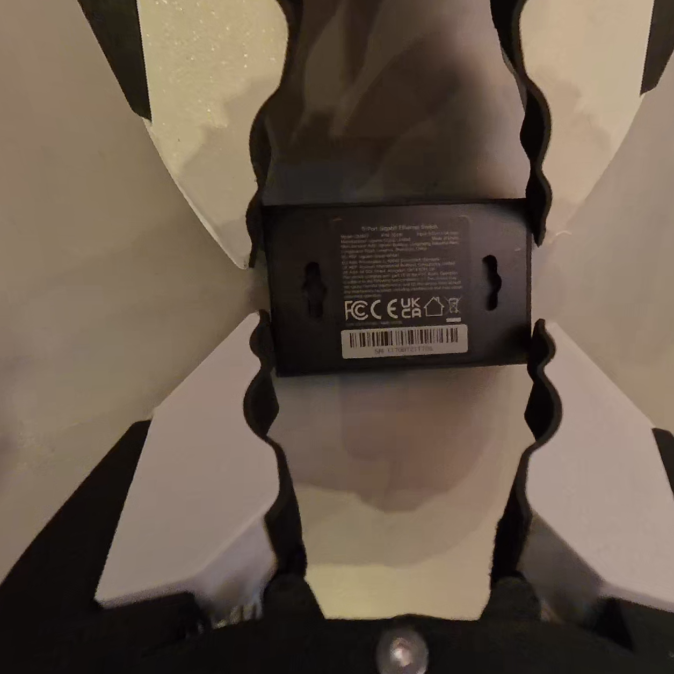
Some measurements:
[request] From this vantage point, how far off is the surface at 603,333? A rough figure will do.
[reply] The surface at 603,333 sits about 15 cm away.
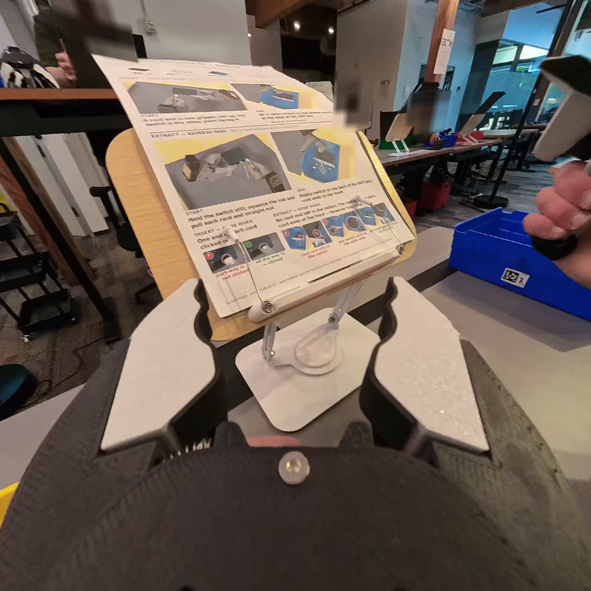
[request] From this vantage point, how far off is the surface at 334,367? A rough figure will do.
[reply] The surface at 334,367 sits about 38 cm away.
